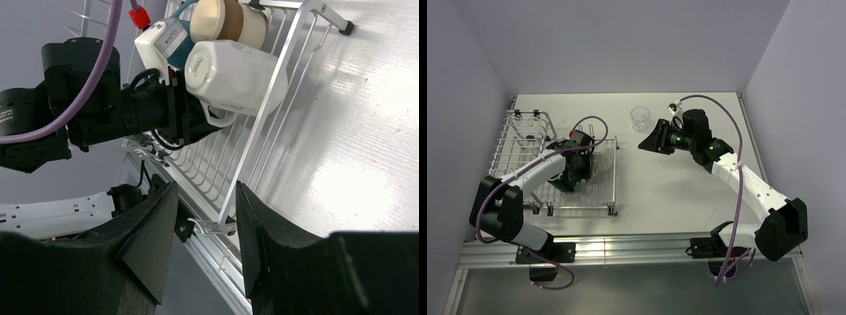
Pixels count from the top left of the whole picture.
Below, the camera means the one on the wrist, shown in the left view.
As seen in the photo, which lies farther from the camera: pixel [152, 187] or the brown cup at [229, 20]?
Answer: pixel [152, 187]
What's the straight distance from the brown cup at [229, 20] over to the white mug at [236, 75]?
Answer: 88 mm
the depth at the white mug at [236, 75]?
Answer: 273 mm
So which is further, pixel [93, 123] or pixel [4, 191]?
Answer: pixel [4, 191]
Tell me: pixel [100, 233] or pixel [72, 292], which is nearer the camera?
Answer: pixel [72, 292]
